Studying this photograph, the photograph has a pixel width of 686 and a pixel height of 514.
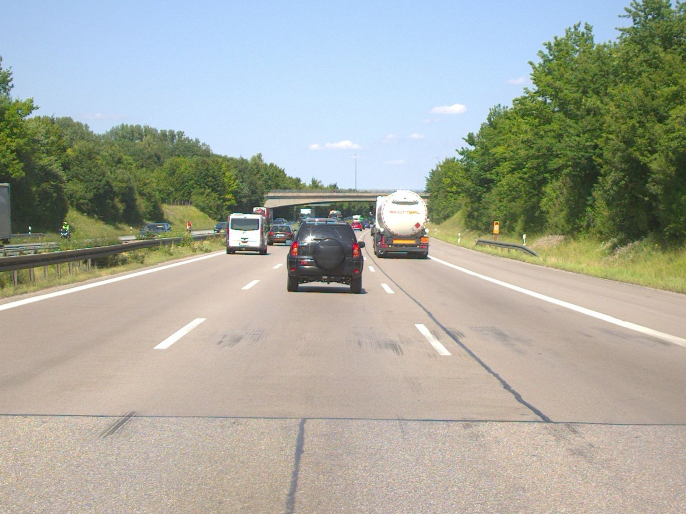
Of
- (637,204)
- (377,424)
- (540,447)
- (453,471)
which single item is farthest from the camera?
(637,204)

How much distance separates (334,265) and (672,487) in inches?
988

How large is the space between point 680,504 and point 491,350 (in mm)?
10557

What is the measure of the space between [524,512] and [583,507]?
43cm

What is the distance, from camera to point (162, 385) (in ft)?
46.0

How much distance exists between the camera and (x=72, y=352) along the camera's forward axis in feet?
56.2

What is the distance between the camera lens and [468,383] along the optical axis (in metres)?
14.8

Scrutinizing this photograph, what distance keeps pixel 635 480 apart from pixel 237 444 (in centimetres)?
276

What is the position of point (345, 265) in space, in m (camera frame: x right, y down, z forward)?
(0.04, 0.18, 34.13)

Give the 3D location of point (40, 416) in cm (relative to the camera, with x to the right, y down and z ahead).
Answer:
(-227, 120, 1152)

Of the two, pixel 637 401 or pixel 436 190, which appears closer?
pixel 637 401

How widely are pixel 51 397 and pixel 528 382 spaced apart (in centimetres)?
482

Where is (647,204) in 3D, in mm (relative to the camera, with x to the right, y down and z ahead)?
(13576, -2337, 68188)

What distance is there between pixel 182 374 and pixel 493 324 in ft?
31.9

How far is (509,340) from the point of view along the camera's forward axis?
817 inches

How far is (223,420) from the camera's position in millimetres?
11501

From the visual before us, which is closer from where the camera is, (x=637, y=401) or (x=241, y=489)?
(x=241, y=489)

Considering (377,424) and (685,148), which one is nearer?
(377,424)

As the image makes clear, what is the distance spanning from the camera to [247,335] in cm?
2020

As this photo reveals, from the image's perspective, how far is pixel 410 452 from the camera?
33.0 ft

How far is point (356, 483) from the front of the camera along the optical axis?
8888 mm

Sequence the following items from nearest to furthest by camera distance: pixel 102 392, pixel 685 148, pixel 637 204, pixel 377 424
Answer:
pixel 377 424 < pixel 102 392 < pixel 685 148 < pixel 637 204

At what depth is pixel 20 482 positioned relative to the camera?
869 centimetres
